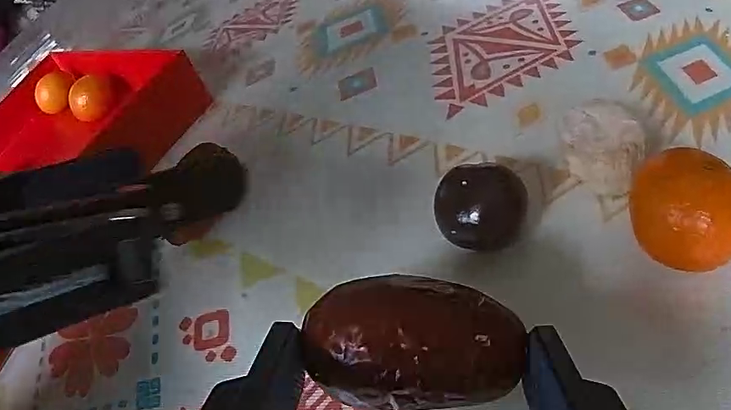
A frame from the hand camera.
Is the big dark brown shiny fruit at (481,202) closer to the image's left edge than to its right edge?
No.
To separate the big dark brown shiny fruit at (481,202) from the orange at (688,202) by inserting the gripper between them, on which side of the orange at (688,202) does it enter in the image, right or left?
Left.
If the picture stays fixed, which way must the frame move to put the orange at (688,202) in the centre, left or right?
Right.
